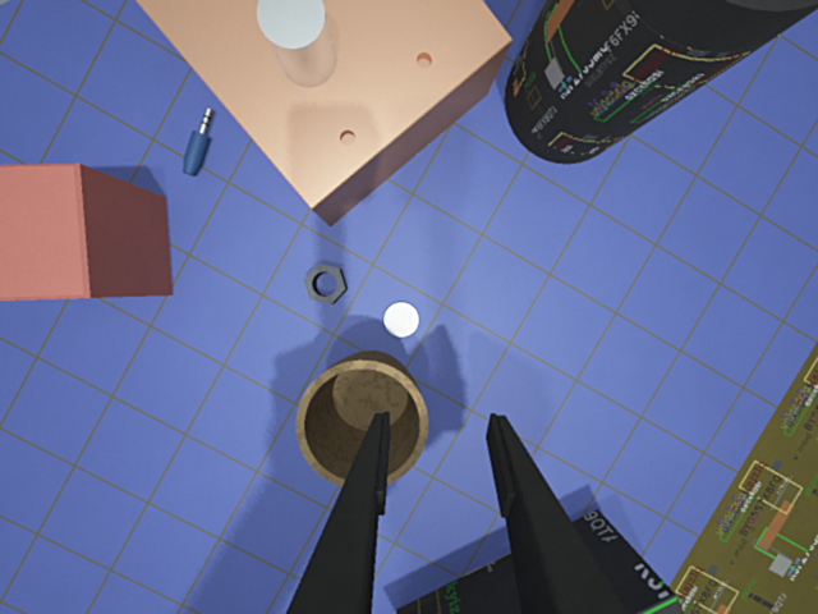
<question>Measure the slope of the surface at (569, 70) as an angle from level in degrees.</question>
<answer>90</answer>
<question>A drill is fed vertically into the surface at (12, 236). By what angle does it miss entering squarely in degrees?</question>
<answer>0</answer>
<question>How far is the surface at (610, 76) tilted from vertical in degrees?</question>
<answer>0</answer>
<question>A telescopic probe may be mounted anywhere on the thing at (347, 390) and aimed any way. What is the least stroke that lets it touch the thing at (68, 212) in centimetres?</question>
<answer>9.1</answer>
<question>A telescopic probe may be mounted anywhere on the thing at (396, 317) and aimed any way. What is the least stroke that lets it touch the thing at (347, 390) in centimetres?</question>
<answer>1.1</answer>
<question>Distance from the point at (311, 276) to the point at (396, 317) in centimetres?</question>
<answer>5.0</answer>
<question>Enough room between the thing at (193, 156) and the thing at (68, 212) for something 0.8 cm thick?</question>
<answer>yes</answer>
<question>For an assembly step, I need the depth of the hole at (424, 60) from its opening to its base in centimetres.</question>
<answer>0.4</answer>
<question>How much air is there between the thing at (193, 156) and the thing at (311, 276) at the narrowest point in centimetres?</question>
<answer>7.8</answer>
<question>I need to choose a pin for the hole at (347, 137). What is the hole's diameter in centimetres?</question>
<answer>0.6</answer>
